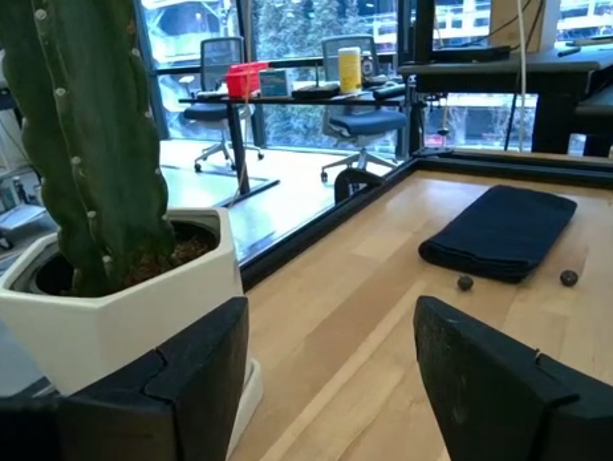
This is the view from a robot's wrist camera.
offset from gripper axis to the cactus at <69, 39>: 11.3 cm left / 7.6 cm up.
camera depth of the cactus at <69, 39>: 19.4 cm.
